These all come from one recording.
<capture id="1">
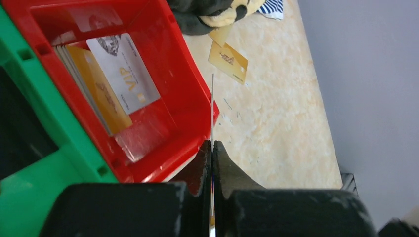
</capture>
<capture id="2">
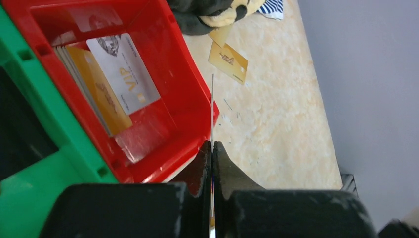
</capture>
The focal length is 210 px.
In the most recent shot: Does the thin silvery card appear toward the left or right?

left

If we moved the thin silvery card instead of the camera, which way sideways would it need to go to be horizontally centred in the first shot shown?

right

